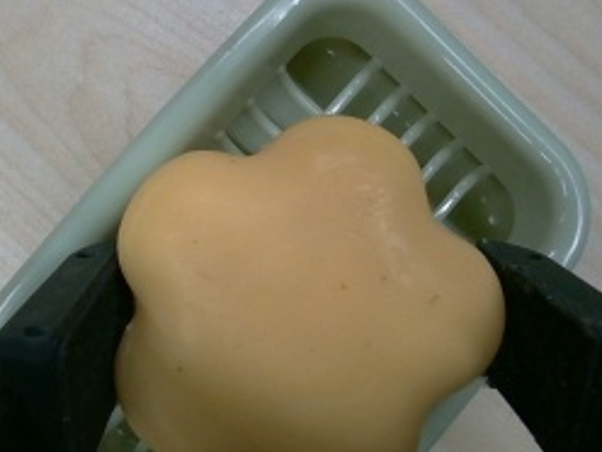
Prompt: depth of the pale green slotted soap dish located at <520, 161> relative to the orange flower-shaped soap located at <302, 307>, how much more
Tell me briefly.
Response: 4.5 centimeters.

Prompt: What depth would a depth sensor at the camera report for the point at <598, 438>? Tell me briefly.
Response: 7.2 centimeters, roughly.

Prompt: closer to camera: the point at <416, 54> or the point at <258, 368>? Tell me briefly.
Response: It's the point at <258, 368>.

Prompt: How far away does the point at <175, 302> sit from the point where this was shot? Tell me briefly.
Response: 7.3 centimeters, roughly.

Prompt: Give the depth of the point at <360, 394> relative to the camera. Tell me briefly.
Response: I'd estimate 7.3 centimeters.

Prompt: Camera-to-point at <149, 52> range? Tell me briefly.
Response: Around 13.2 centimeters.

